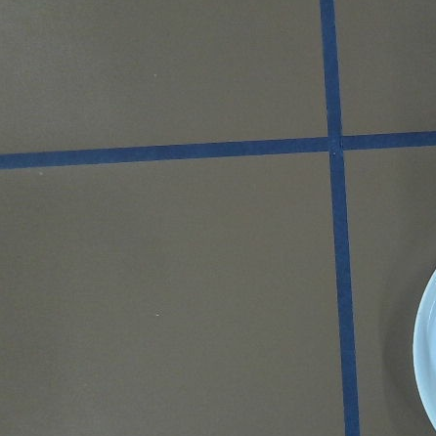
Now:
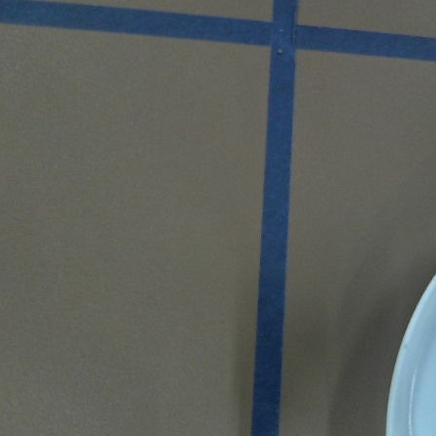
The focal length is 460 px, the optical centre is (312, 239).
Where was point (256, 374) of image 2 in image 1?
[340, 335]
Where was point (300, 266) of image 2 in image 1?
[358, 274]
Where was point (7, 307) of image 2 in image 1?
[207, 311]
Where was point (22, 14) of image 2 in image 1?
[193, 152]
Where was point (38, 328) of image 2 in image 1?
[224, 321]
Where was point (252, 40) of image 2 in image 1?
[318, 149]
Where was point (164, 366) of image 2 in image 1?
[291, 334]
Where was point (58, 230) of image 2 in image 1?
[227, 268]
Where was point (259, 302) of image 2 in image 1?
[338, 296]
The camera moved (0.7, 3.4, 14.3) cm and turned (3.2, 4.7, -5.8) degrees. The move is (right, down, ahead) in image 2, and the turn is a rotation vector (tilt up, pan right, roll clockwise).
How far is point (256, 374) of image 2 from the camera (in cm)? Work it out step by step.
Match in image 1: (340, 335)
Lens distortion: small
Corrected for the turn = (340, 335) rotated by (-3.2, -4.7, 5.8) degrees = (291, 363)
Parallax in x = 291 - 256 = 35 px
Pixels from centre = 291 - 312 = -21 px
Depth = (focal length × move right - pixels from centre × move ahead) / parallax = (460 × 0.7 - (-21) × 14.3) / 35 = (322 - (-300.3)) / 35 = 622.3 / 35 = 17.8 cm
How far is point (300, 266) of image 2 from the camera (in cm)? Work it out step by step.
Match in image 1: (358, 274)
Lens distortion: small
Corrected for the turn = (358, 274) rotated by (-3.2, -4.7, 5.8) degrees = (315, 302)
Parallax in y = 302 - 266 = 36 px
Pixels from centre = 302 - 239 = 63 px
Depth = (focal length × move down - pixels from centre × move ahead) / parallax = (460 × 3.4 - 63 × 14.3) / 36 = (1564 - 900.9) / 36 = 663.1 / 36 = 18.4 cm
